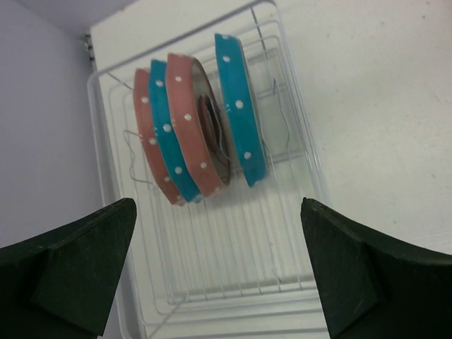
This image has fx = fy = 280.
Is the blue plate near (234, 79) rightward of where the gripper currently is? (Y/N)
Y

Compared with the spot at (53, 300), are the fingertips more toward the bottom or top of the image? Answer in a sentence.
The fingertips are nearer the top of the image than the spot at (53, 300).

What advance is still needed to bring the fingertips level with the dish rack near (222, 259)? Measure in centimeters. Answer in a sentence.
The approach-axis offset between the TCP and the dish rack near (222, 259) is 9.2 cm.

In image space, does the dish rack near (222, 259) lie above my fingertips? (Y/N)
N.

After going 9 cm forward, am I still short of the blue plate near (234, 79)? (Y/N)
Y

